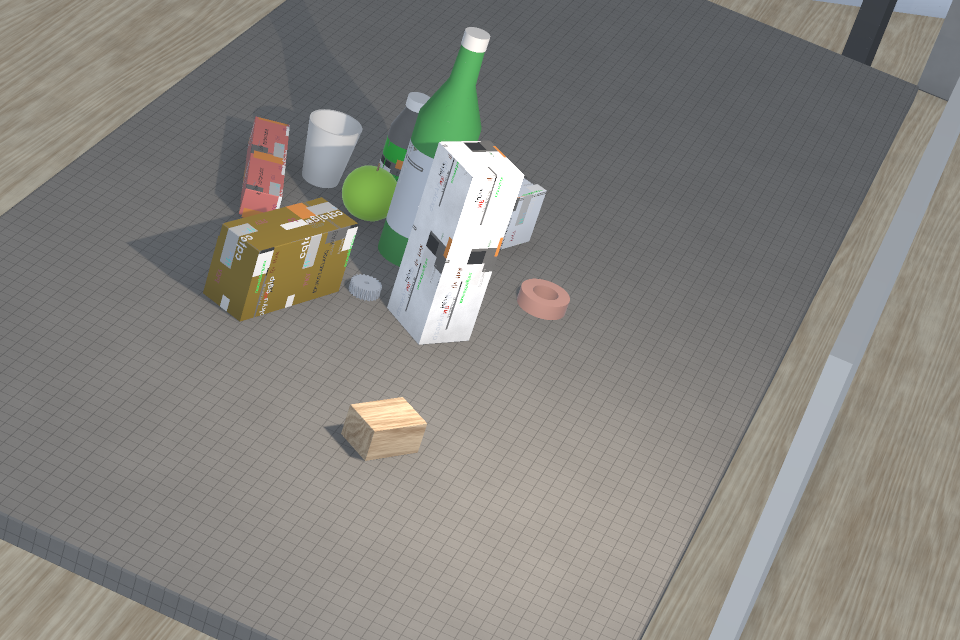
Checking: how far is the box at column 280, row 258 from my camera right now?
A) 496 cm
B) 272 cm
B) 272 cm
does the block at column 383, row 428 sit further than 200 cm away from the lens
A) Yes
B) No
A) Yes
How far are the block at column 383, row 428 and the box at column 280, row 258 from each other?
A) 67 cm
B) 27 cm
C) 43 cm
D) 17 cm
B) 27 cm
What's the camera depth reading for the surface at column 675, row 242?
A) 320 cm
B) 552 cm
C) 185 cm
A) 320 cm
